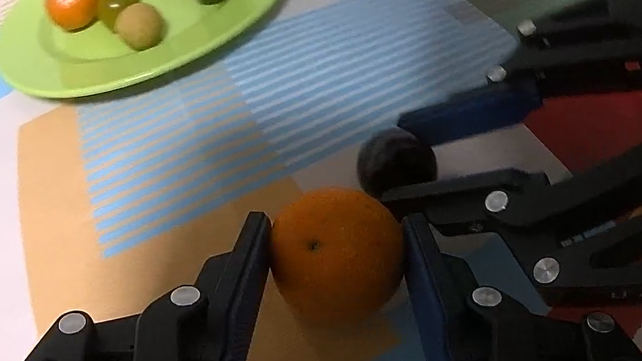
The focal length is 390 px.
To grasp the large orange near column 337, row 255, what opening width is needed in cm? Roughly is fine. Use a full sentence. For the large orange near column 337, row 255, the width is 4 cm.
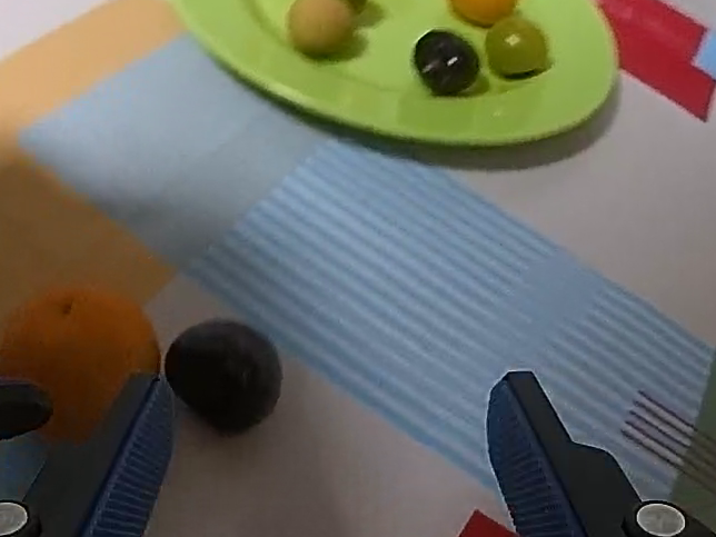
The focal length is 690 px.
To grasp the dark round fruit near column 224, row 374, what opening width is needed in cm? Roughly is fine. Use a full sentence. For the dark round fruit near column 224, row 374, the width is 3 cm.
